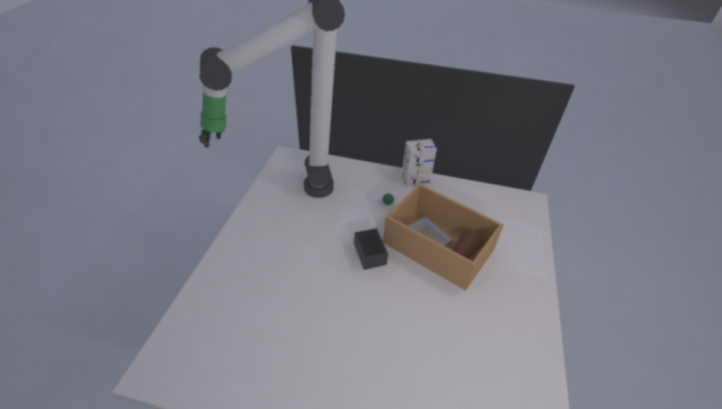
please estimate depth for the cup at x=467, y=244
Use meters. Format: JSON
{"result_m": 1.28}

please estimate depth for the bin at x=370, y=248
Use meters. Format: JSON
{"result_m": 1.34}

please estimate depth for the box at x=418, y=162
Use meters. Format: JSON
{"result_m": 1.49}

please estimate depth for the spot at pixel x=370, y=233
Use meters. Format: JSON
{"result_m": 1.34}

